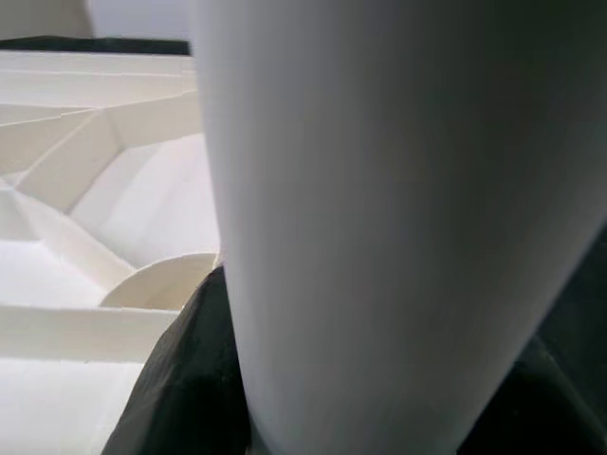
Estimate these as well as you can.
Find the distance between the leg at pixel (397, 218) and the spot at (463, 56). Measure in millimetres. Straight line: 18 millimetres.
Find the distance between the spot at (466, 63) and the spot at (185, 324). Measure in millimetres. Straight line: 54 millimetres.
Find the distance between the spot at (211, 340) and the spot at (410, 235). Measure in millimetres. Straight line: 35 millimetres.
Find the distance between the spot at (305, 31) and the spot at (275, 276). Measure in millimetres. Straight line: 31 millimetres.
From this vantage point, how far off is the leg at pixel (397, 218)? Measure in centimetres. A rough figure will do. It's about 5 centimetres away.
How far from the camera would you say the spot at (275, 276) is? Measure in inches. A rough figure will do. I'd estimate 2 inches.
